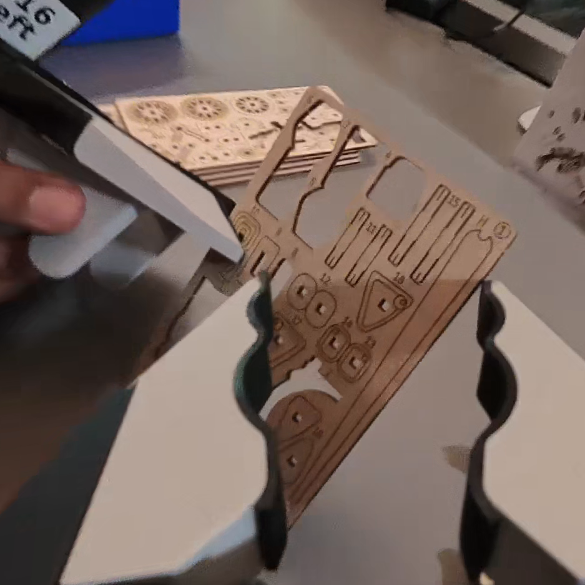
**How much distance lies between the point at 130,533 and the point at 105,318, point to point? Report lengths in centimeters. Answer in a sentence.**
The actual distance between the point at 130,533 and the point at 105,318 is close to 21.2cm.

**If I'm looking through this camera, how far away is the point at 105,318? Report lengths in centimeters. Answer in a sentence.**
In camera coordinates, the point at 105,318 has a depth of 27.0cm.

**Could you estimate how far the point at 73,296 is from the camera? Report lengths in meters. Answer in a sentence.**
Seen from the camera, the point at 73,296 lies at a depth of 0.278m.

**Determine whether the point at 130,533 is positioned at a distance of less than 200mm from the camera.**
Yes.

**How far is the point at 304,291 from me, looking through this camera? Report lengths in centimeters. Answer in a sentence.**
The z-distance from the camera to the point at 304,291 is 17.2cm.

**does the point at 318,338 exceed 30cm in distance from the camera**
No.

